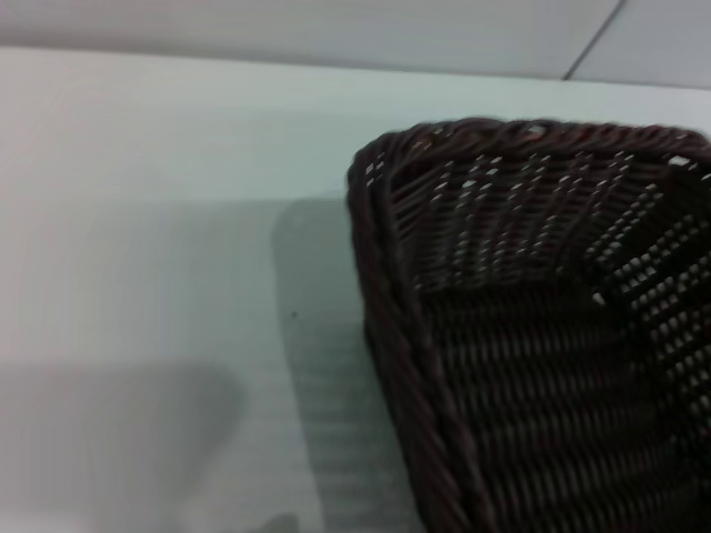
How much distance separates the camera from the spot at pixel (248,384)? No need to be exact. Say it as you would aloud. two hundred ninety-eight millimetres
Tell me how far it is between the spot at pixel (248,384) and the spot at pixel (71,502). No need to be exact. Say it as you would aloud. eighty-two millimetres
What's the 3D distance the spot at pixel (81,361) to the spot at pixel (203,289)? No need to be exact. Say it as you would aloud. sixty-two millimetres
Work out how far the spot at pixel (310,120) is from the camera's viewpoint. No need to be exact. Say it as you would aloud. three hundred ninety-nine millimetres
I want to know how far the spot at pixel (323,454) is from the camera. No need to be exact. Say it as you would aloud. two hundred ninety-one millimetres
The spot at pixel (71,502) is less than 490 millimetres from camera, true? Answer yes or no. yes
